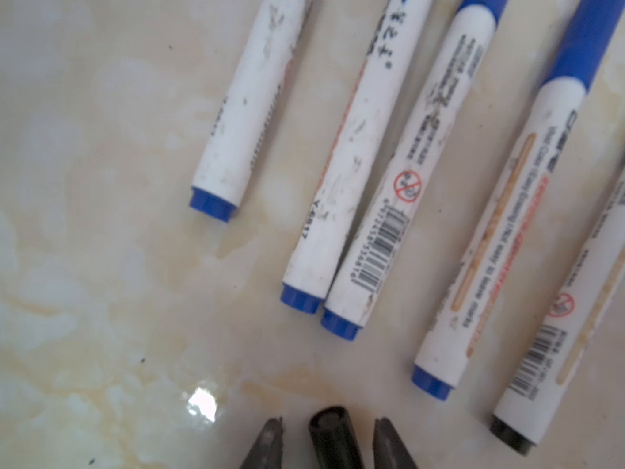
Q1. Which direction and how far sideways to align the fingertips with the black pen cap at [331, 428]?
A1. 0.2 cm right

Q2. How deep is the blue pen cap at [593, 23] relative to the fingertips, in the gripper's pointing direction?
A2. About 5.6 cm

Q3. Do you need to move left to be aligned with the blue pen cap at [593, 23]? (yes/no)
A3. No

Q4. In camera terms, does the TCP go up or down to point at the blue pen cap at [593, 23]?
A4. Up

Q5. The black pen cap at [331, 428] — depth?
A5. About 9.1 cm

